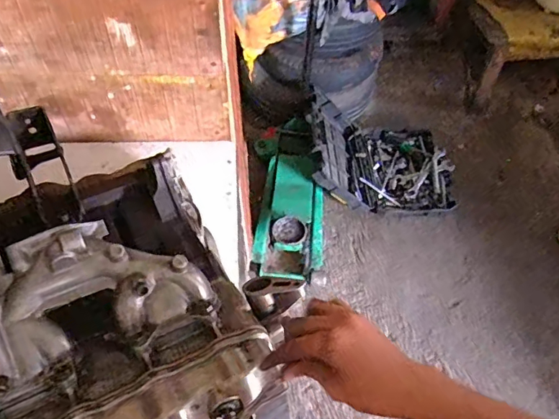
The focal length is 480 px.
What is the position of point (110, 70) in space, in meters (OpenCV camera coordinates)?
(-0.302, -0.250, 0.879)

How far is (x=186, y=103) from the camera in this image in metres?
0.947

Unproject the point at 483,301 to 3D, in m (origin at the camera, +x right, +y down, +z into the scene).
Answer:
(0.696, 0.314, 1.591)

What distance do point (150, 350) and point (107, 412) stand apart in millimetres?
65

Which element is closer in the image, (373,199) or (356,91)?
(373,199)

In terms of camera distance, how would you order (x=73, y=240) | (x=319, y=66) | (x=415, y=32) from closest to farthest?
(x=73, y=240), (x=319, y=66), (x=415, y=32)

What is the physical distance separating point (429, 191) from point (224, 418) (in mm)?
1436

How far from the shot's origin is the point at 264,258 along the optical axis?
5.085ft

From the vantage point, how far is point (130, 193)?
2.253 ft

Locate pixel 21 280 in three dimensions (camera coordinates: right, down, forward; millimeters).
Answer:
(-244, 67, 470)

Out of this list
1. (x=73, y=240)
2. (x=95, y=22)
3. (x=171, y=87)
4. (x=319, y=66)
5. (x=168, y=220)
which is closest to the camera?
(x=73, y=240)

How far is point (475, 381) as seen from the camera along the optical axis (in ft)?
4.655

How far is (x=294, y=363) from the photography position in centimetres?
42.7

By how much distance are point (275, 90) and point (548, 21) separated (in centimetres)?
107.4

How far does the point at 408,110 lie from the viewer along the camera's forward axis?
222.9 cm

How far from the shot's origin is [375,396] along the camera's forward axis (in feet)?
1.298

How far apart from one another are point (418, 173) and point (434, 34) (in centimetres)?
70.9

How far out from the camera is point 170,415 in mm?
457

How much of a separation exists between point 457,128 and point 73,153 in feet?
5.637

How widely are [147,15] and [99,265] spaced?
1.591 ft

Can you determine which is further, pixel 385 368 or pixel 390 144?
pixel 390 144

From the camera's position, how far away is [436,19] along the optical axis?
2059 mm

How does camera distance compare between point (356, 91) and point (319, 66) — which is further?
point (356, 91)
